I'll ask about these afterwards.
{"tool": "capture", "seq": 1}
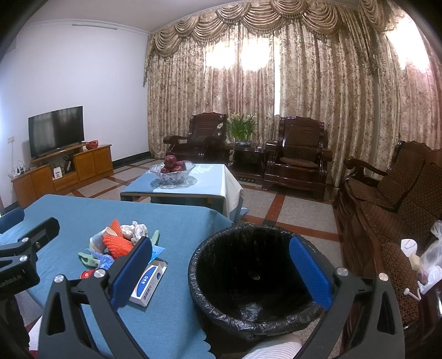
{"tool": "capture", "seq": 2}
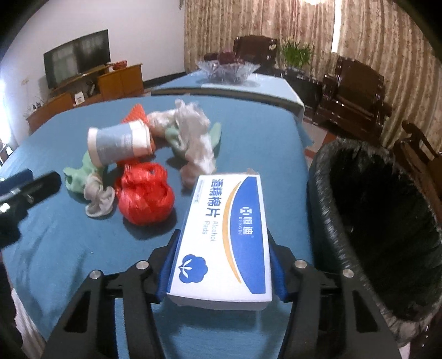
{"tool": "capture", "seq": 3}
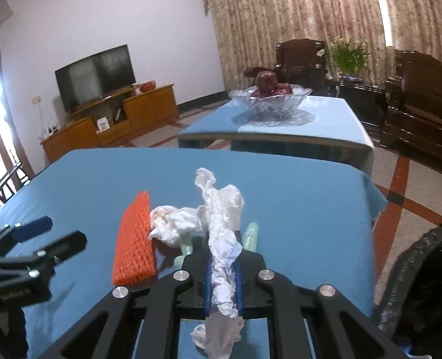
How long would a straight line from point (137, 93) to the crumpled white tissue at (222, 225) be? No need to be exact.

Around 10 feet

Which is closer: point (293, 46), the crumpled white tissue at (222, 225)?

The crumpled white tissue at (222, 225)

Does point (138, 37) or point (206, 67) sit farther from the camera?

Point (206, 67)

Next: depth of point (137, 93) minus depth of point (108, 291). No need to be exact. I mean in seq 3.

Around 8 feet

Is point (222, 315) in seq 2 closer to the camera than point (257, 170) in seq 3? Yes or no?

Yes

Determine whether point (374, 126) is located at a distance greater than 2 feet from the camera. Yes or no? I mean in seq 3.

Yes

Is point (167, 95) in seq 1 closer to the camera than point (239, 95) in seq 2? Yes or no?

No

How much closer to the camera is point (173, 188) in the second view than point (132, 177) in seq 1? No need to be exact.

8 feet

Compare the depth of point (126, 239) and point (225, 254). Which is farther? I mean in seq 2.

Point (126, 239)

